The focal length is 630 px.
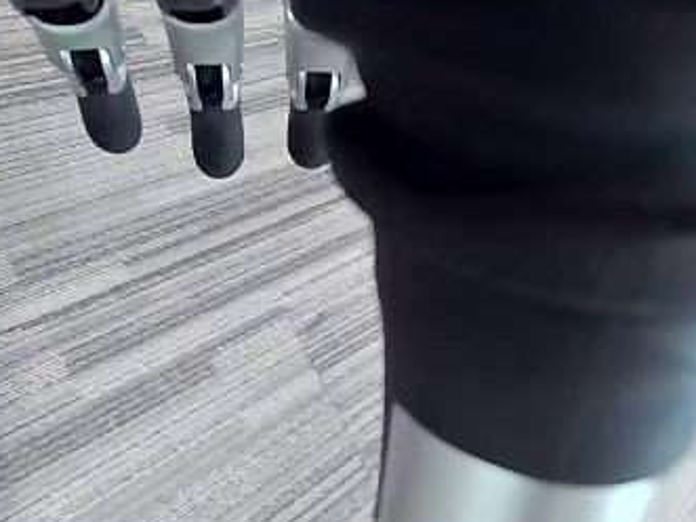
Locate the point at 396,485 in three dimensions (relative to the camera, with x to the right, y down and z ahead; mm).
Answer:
(6, 27, 80)

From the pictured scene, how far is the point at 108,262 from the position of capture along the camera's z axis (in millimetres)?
616

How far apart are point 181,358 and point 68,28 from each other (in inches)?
20.97

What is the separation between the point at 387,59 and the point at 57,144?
643mm

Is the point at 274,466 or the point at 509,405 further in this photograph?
the point at 274,466

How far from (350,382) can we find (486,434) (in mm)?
678

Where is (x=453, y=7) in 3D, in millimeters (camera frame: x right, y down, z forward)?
(9, -21, 52)

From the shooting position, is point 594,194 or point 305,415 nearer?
point 594,194

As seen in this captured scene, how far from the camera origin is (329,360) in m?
0.728

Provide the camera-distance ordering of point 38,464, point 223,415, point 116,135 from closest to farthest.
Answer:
point 116,135
point 38,464
point 223,415

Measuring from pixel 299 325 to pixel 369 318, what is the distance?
9.8 cm

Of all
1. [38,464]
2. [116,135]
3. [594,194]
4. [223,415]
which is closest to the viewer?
[594,194]

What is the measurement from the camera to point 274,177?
0.757 m

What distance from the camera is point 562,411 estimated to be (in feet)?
0.213

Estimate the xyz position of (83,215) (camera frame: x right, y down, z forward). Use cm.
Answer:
(-26.2, -4.4, 61.4)

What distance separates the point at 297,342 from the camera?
71.3 cm

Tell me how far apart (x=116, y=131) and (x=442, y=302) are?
16.4 cm

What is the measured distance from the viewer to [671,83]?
0.167ft

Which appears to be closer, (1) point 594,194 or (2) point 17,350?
(1) point 594,194

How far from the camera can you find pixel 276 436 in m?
0.666

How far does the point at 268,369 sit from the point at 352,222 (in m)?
0.223

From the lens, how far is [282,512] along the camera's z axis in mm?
648

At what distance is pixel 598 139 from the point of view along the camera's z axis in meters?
0.054
